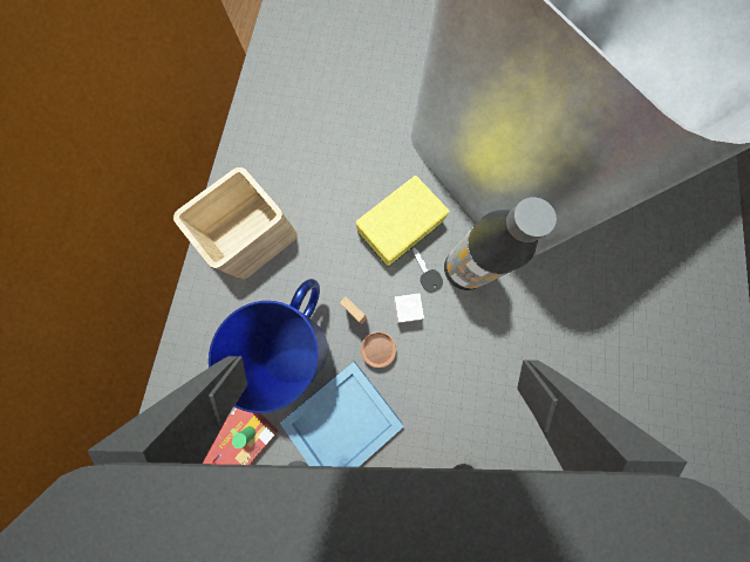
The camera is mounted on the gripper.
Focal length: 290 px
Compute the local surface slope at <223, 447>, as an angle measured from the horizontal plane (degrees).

0

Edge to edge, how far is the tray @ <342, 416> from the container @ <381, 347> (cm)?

1.1

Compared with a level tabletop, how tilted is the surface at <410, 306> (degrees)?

0

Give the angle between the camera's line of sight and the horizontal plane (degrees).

79

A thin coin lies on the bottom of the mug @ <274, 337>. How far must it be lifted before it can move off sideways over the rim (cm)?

9.6

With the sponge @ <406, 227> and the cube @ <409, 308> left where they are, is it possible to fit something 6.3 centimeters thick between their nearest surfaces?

no

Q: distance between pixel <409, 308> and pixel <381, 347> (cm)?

5.8

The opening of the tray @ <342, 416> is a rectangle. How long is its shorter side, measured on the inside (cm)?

7.0

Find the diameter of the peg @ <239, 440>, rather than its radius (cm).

1.4

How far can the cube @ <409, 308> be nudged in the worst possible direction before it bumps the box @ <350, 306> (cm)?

3.5

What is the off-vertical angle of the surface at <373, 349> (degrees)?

90

